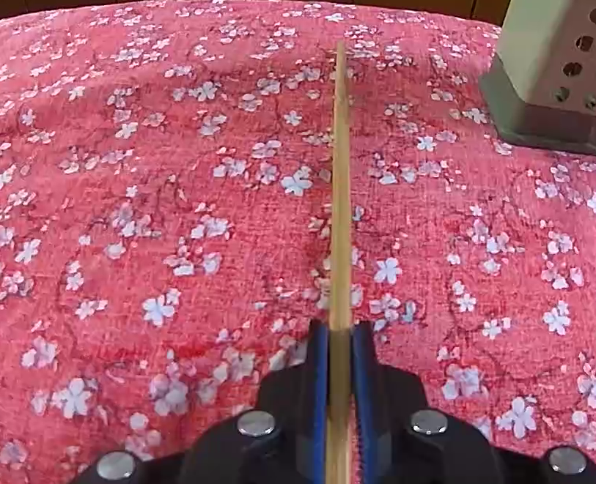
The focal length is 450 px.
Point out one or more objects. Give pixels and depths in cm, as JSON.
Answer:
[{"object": "red cloth", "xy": [45, 227], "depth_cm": 14.2}, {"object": "bamboo chopstick", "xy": [340, 189], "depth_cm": 14.7}]

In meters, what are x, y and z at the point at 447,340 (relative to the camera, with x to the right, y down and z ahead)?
(0.042, 0.029, 0.122)

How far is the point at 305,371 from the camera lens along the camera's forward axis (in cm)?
9.5

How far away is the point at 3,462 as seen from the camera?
0.09 meters

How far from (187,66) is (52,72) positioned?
8.0cm

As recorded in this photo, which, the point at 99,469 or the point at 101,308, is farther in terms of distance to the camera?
the point at 101,308

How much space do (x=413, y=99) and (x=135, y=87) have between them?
126mm

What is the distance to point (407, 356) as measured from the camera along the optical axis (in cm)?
11.8

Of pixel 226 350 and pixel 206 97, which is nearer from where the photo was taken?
pixel 226 350

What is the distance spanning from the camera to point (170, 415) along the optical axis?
107mm

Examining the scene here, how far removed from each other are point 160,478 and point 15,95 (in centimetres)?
20.7

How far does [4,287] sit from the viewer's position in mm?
127

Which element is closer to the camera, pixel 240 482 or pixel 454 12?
pixel 240 482

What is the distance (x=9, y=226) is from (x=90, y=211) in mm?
34

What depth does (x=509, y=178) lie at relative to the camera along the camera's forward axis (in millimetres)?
163

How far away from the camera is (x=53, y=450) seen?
0.10 meters

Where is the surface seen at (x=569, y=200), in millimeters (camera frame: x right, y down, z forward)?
(108, -16, 157)

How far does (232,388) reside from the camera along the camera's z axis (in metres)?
0.11
